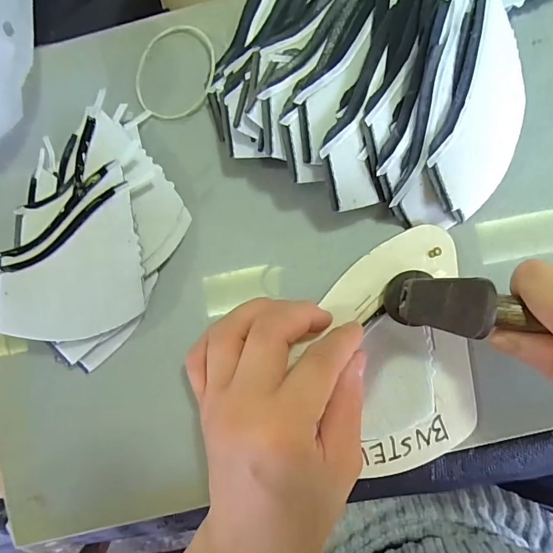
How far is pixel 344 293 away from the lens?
228 millimetres

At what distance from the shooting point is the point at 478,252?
22.8cm

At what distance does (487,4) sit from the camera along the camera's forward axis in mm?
180

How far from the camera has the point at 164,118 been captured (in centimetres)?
24.1

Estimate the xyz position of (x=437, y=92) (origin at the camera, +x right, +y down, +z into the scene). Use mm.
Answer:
(75, -86, 189)

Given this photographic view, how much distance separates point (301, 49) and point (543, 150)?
14.6 centimetres

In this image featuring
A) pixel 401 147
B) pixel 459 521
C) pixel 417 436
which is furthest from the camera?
pixel 459 521

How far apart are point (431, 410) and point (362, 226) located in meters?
0.109

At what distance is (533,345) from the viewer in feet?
0.576

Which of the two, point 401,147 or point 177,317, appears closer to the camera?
point 401,147

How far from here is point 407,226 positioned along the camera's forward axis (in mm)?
229

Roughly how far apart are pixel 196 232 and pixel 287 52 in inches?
4.22

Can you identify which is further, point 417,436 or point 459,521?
point 459,521

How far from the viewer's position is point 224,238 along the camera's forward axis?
23.9 cm

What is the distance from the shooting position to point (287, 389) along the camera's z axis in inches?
6.91

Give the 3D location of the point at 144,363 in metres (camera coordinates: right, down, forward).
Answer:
(-0.077, 0.051, 0.238)

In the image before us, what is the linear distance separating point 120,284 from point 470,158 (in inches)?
7.74

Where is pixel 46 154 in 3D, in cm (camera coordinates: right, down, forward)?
(-13.7, -7.3, 24.1)

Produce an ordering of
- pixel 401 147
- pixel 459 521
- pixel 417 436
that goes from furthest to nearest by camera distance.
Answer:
1. pixel 459 521
2. pixel 417 436
3. pixel 401 147

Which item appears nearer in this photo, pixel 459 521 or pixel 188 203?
pixel 188 203

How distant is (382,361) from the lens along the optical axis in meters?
0.225

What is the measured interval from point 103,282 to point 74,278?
14mm

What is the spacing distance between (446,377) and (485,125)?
0.441 feet
